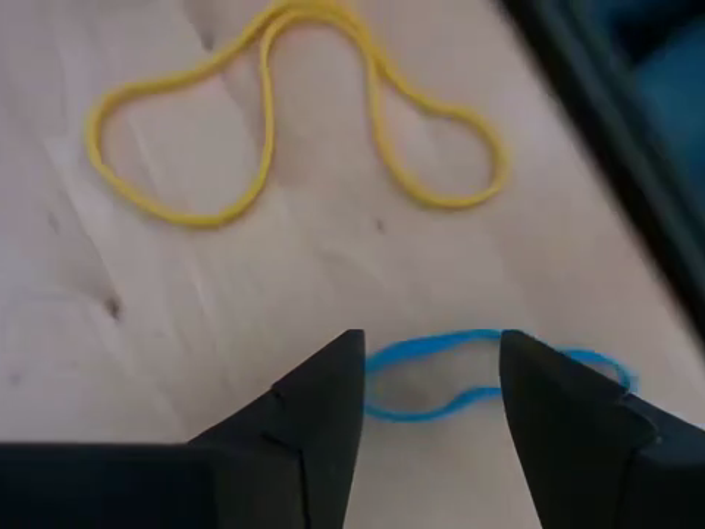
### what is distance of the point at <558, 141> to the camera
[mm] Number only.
150

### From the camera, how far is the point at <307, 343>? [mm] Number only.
124

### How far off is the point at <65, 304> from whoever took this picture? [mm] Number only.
117

